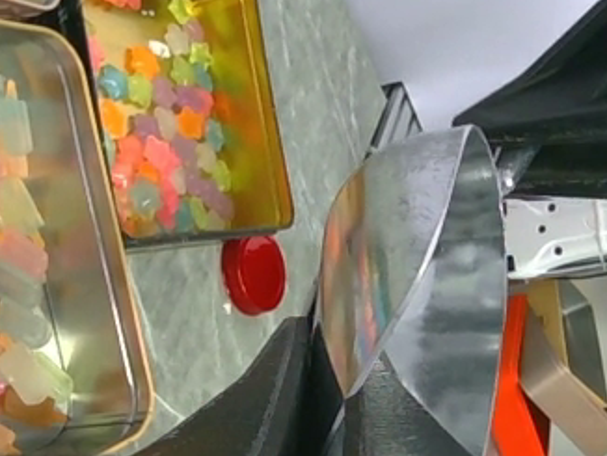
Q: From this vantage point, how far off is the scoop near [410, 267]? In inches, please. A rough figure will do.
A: 5 inches
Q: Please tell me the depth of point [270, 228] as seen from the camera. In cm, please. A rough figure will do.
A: 47 centimeters
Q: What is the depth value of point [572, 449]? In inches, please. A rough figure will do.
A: 42 inches
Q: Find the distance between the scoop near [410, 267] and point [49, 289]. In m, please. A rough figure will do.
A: 0.27 meters
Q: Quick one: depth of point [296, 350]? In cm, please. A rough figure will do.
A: 12 centimeters
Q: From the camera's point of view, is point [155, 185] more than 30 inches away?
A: No
